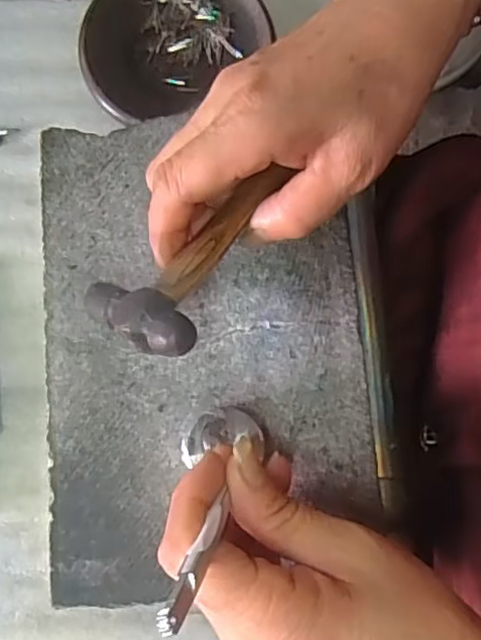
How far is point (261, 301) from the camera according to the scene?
29.7cm

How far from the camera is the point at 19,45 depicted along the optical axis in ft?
1.227

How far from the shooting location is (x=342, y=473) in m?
0.282

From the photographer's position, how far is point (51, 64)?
374mm

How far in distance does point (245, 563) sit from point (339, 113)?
0.527ft

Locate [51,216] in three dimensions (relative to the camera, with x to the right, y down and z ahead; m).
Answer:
(-0.094, -0.050, 0.293)

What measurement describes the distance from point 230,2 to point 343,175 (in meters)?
0.206

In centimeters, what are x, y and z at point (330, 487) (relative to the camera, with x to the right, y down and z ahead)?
(3.9, 7.8, 27.9)

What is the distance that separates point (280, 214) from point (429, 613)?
15.5 cm

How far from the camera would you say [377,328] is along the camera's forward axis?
35.8 centimetres

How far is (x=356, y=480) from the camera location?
0.925 feet

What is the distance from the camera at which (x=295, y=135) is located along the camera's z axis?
22.8cm

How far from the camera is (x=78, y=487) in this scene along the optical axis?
10.38 inches

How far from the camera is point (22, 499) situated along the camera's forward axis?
311 millimetres

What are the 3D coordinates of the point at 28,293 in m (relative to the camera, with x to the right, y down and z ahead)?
(-0.123, -0.014, 0.339)
